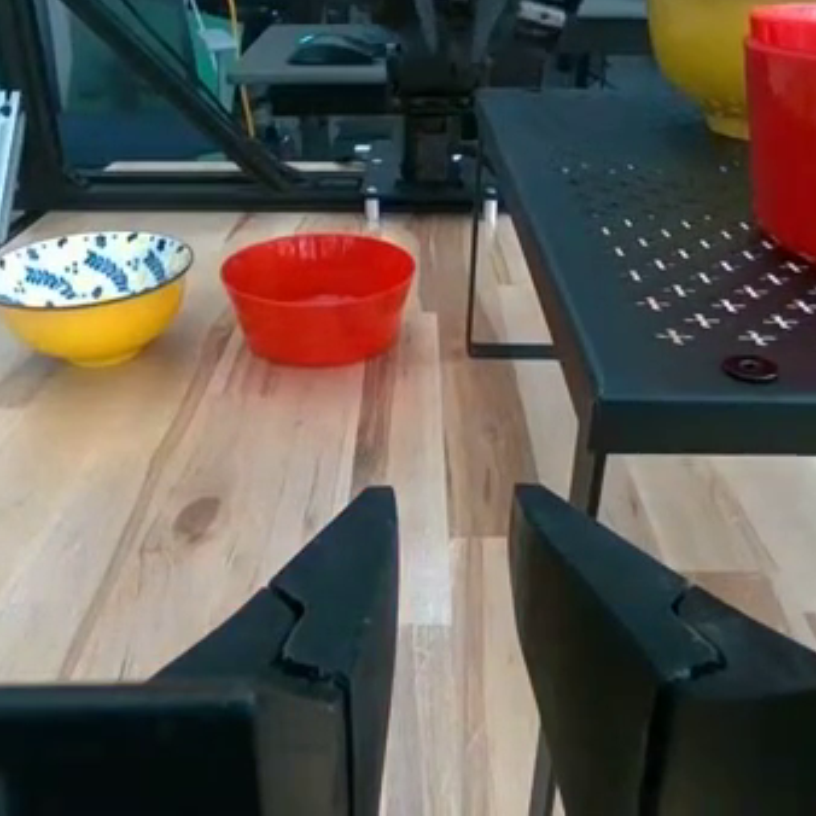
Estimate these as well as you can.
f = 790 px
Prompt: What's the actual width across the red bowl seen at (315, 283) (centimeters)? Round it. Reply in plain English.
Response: My estimate is 10 cm.

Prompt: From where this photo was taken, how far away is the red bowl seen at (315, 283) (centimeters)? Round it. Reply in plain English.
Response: Looks like 54 cm.

